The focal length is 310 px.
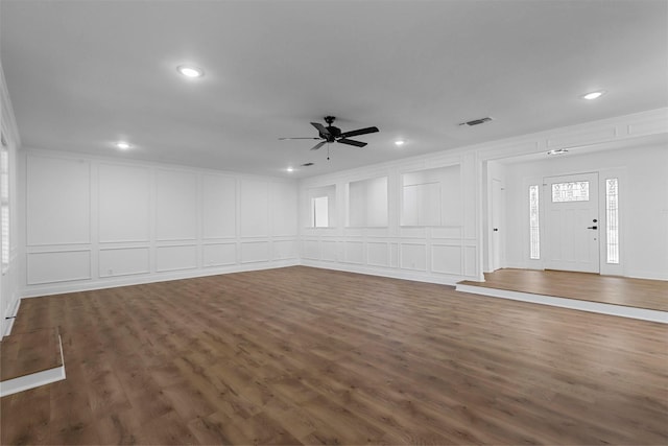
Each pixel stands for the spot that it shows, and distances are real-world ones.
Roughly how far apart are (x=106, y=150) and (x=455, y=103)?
612 centimetres

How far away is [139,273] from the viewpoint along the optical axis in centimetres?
676

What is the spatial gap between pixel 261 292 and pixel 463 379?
13.2 feet

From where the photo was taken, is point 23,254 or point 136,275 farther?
point 136,275

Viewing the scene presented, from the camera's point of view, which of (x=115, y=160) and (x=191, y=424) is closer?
(x=191, y=424)

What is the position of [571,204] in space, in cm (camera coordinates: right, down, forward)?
(516, -41, 682)

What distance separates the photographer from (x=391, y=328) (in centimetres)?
365

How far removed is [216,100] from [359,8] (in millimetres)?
2140

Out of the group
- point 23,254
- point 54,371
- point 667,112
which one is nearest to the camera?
point 54,371

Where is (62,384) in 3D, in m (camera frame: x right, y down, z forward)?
(-2.09, 1.24, 2.41)

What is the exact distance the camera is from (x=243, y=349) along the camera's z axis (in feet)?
10.1

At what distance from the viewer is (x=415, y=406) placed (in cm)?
206

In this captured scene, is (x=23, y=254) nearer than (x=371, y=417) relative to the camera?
No

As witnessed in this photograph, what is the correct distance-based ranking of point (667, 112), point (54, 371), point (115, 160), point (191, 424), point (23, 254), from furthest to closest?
point (115, 160), point (23, 254), point (667, 112), point (54, 371), point (191, 424)

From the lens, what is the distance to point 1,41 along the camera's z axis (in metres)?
2.38

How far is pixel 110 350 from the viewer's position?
122 inches

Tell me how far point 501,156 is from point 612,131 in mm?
1493

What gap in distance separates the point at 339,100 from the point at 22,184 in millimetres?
5926

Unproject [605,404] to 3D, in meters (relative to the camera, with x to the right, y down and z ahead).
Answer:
(1.80, 1.20, 2.08)

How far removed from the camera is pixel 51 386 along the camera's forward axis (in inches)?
94.0

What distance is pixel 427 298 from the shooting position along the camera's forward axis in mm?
5152

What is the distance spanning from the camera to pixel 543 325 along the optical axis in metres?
3.72

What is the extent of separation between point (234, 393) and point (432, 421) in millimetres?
1365
